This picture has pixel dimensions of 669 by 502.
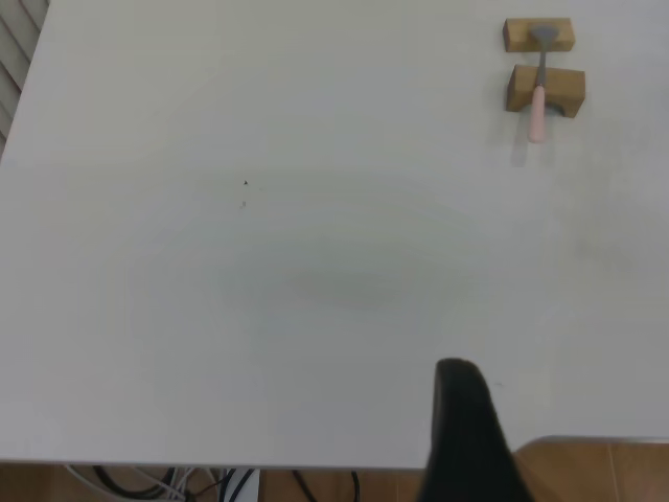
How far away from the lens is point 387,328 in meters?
0.50

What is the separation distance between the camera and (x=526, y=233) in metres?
0.53

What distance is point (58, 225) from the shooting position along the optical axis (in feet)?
1.79

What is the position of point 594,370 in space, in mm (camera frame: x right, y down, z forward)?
(186, 83, 476)

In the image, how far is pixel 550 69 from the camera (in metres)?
0.57

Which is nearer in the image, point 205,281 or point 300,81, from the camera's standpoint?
point 205,281

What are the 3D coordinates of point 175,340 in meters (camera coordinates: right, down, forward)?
(-0.129, 0.063, 0.497)

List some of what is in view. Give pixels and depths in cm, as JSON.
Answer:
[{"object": "spoon", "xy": [538, 93], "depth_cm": 55.4}]

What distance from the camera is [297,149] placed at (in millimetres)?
573

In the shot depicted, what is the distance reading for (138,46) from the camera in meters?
0.63

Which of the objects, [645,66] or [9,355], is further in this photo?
[645,66]

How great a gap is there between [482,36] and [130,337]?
42.8 cm

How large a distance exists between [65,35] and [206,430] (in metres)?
0.43

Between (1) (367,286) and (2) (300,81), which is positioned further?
(2) (300,81)

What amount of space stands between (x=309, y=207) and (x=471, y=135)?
161 millimetres

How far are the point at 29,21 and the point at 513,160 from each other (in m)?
0.51

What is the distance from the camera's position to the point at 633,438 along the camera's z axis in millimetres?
453

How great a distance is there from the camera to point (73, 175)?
56.7 cm
